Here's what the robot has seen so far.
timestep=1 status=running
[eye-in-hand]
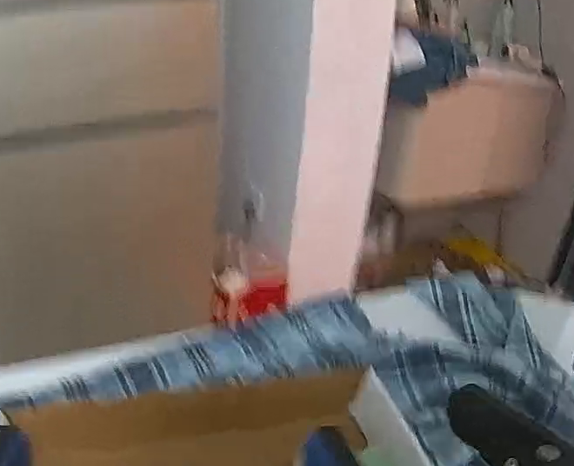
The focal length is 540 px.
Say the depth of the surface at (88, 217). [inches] 38.8
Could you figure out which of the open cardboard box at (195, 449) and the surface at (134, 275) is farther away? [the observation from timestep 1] surface at (134, 275)
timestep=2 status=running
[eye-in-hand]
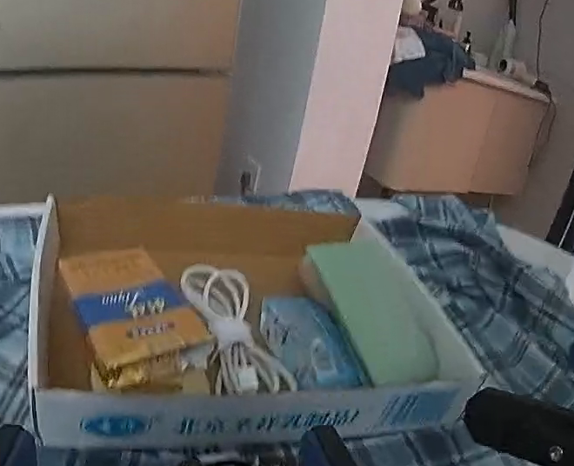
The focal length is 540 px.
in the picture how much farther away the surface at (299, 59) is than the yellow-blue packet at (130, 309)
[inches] 43.2
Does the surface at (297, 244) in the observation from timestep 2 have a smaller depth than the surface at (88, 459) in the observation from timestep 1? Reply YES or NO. NO
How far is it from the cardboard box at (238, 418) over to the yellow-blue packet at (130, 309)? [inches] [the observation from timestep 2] 2.9
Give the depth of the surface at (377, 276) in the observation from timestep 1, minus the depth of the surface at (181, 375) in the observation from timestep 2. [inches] 66.2
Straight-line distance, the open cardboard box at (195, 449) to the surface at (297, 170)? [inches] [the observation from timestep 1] 41.1
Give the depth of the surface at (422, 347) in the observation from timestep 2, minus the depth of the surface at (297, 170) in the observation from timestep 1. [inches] -39.3
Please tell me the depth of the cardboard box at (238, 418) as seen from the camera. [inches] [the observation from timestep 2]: 9.1
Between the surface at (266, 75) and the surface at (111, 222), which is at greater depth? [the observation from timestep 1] surface at (266, 75)
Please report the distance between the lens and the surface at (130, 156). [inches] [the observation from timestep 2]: 43.0
